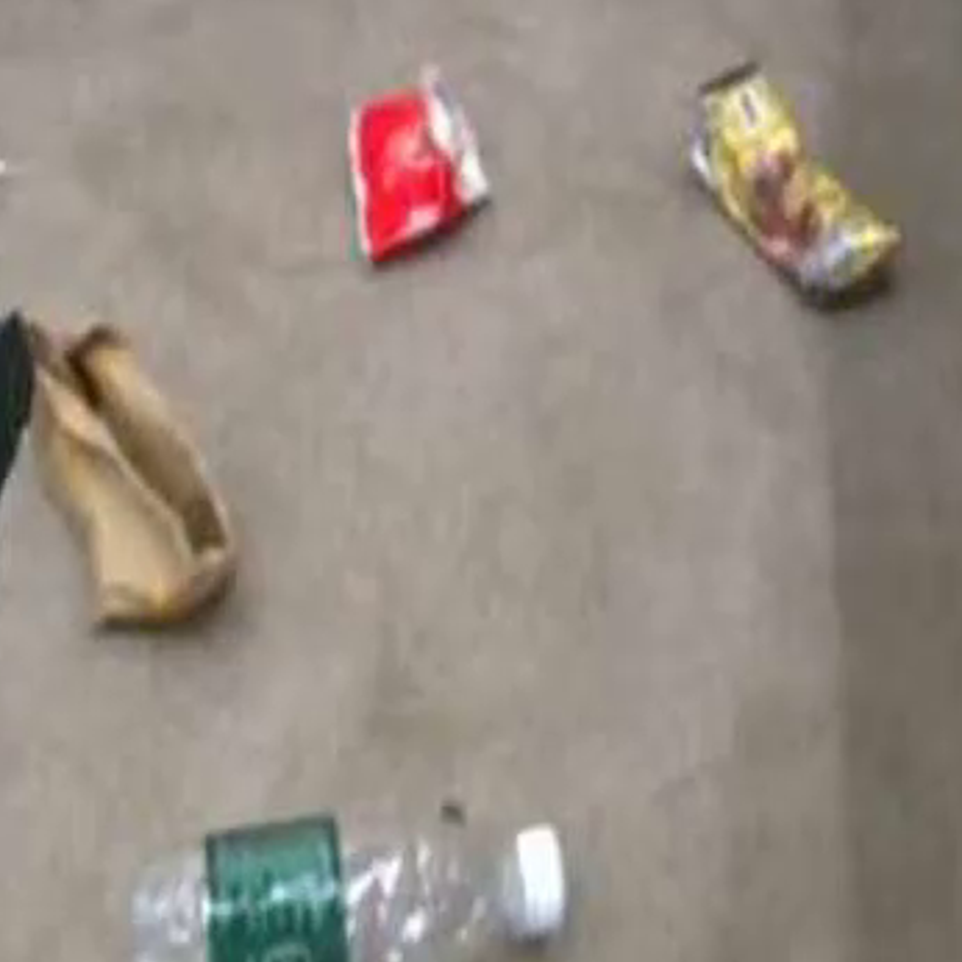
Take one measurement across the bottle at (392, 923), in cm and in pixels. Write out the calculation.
Real span ≈ 17.7 cm
Edges: (134, 929), (562, 920)
Apparent span = sqrt((562 - 134)^2 + (929 - 920)^2) = 428 px
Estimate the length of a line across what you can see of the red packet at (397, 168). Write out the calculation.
Real span ≈ 9.0 cm
Edges: (355, 189), (471, 135)
Apparent span = sqrt((471 - 355)^2 + (189 - 135)^2) = 128 px
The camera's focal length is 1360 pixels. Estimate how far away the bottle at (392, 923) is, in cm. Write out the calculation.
Depth = focal length * real span / apparent span = 1360 * 17.7 / 428 = 56.2 cm
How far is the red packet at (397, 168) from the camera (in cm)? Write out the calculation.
Depth = focal length * real span / apparent span = 1360 * 9.0 / 128 = 95.6 cm
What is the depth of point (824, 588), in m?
0.734
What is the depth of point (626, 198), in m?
1.014
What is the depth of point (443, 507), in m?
0.791
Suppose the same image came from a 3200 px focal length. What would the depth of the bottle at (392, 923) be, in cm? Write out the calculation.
Depth = focal length * real span / apparent span = 3200 * 17.7 / 428 = 132.3 cm
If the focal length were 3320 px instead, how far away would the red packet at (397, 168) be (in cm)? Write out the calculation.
Depth = focal length * real span / apparent span = 3320 * 9.0 / 128 = 233.4 cm
